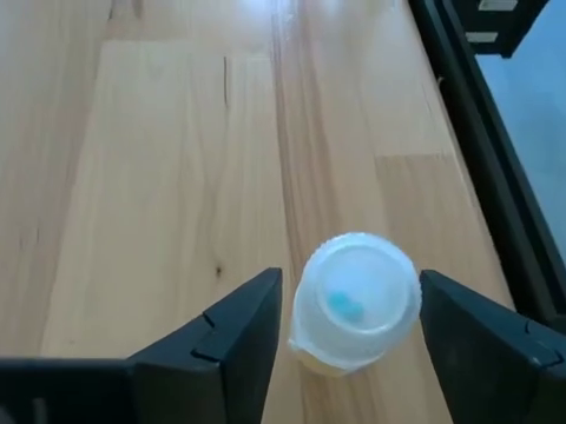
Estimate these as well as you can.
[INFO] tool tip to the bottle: 0.013 m
